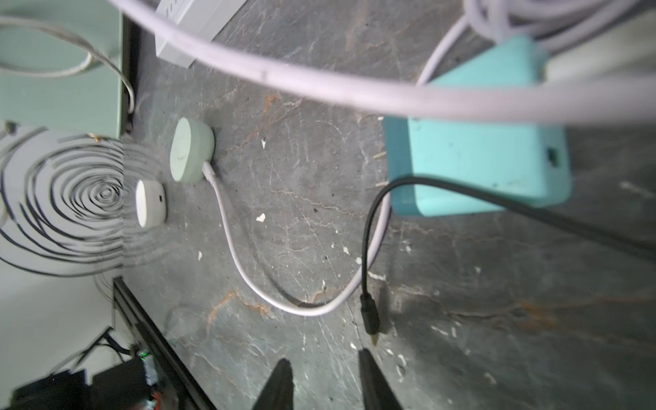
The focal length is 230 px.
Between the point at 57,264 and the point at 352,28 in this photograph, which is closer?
the point at 352,28

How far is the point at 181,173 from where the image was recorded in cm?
21.4

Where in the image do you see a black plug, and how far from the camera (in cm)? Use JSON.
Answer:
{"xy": [369, 316], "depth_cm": 11.6}

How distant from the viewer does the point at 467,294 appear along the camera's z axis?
0.323ft

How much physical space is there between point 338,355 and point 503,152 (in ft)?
0.452

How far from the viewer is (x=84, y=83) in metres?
0.350

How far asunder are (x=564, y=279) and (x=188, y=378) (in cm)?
37.4

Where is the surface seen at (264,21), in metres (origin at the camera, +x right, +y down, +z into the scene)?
(-0.041, -0.116, 0.157)

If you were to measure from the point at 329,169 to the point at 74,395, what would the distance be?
14.46 inches

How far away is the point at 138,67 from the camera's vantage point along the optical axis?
321 mm

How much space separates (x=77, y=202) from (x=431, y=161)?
702mm

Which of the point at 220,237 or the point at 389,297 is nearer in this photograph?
the point at 389,297

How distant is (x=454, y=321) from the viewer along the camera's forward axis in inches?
4.04

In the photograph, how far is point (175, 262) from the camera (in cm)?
29.9

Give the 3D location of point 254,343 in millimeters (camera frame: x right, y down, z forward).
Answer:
(-61, 113, 200)

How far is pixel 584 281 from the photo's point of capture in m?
0.076

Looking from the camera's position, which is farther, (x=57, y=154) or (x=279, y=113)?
(x=57, y=154)

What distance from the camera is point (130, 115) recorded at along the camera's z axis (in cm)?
37.0
